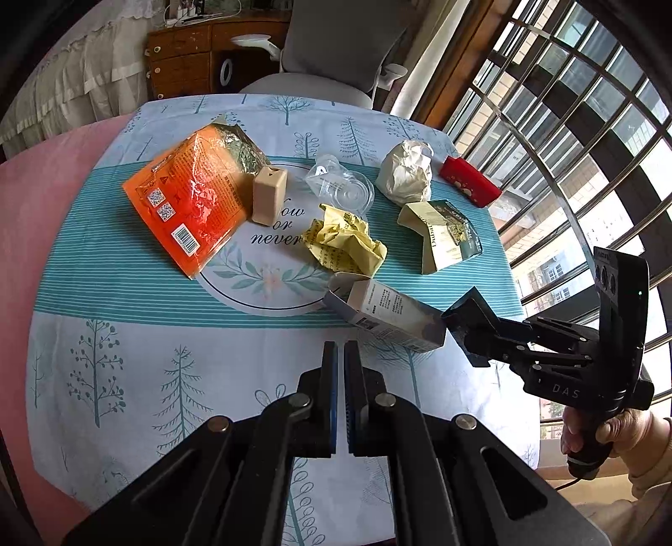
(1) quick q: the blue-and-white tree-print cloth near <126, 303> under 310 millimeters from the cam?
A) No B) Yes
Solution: B
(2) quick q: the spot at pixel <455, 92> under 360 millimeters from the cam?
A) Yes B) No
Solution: B
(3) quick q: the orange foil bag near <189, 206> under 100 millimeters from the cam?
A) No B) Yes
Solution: A
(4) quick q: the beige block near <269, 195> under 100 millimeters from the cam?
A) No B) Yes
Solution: A
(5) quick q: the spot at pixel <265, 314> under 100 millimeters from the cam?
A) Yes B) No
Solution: B
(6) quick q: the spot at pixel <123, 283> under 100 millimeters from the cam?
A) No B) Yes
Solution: A
